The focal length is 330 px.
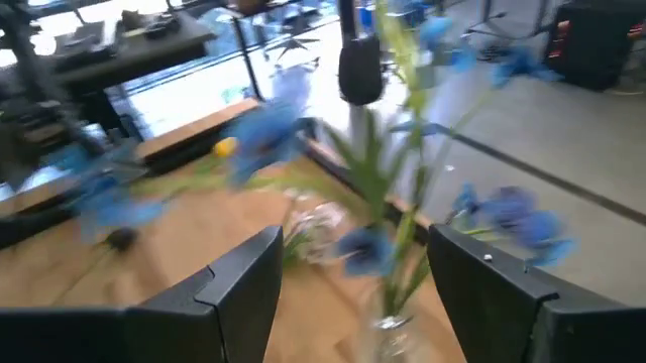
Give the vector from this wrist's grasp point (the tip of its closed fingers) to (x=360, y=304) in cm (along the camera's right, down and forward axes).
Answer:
(3.1, 13.9, 31.4)

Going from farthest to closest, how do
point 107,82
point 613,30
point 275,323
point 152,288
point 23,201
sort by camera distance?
point 613,30 > point 107,82 > point 23,201 > point 152,288 > point 275,323

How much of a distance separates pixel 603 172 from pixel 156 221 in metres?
2.17

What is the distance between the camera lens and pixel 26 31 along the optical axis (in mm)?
545

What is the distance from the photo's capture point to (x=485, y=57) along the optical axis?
300.5cm

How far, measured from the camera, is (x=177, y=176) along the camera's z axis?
685 mm

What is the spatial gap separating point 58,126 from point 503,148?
2180 millimetres

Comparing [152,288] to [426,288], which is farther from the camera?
[152,288]

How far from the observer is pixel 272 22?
3.37 meters

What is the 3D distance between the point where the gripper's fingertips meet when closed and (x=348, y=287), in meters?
0.36

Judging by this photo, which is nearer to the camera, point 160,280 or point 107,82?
point 160,280

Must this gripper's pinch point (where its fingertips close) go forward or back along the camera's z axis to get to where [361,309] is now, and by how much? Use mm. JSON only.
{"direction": "forward", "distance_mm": 309}

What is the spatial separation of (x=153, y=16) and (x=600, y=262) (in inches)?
79.36

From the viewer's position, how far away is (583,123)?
6.968ft

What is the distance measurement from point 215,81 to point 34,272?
9.725 feet

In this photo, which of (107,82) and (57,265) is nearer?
(57,265)

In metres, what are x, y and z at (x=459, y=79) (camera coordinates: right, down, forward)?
(1.103, -0.871, 2.762)

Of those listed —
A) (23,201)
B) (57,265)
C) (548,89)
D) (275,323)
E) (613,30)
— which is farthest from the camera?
(548,89)

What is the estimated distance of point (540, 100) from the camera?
2402 mm

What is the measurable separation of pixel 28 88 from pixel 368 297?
0.65 m

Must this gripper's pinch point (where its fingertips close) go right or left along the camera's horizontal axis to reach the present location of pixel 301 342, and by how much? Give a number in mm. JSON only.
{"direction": "left", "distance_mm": 44}

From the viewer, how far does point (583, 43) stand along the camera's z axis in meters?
2.37

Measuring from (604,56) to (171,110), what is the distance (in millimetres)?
3344

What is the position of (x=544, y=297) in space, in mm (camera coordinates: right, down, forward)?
(40, 21, 60)

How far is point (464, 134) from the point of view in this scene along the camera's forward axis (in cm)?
219.6

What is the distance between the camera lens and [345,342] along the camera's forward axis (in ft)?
1.28

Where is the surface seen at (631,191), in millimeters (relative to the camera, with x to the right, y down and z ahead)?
(1537, 45, 1655)
